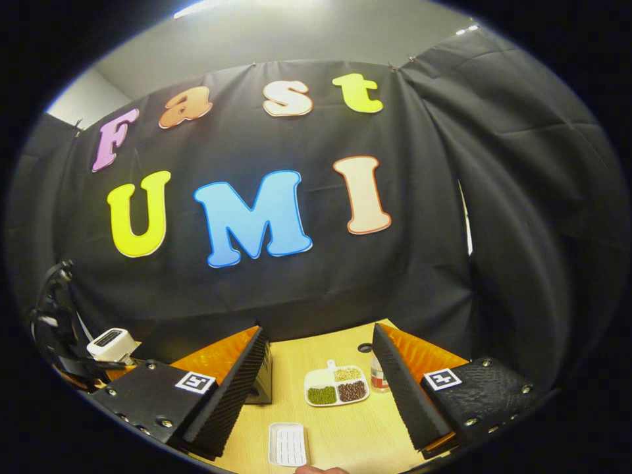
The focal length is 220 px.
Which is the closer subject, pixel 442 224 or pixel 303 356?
pixel 303 356

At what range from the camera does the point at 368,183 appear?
67.9cm

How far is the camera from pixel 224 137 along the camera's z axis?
1.892 feet

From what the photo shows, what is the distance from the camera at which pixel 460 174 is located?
62.9cm

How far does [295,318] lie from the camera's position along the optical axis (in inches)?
25.93

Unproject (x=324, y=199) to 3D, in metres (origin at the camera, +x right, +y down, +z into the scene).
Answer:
(0.026, -0.136, 0.659)

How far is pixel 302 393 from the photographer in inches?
15.26

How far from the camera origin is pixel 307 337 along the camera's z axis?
660 mm

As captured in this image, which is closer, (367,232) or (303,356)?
(303,356)

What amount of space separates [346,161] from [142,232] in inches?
29.51

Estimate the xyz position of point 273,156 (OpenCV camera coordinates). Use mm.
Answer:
(-135, -293, 619)

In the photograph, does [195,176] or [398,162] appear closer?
[195,176]

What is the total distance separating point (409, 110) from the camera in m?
0.68

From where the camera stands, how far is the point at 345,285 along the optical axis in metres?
0.68

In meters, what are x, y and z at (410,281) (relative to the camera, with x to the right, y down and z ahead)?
(0.350, 0.185, 0.708)

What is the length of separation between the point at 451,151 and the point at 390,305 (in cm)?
71.9

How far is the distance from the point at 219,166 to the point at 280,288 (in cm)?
48.4

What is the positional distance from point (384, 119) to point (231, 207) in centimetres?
68.4

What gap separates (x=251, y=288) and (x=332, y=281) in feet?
0.88

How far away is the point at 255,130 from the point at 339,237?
0.50m

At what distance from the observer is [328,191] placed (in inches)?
26.02
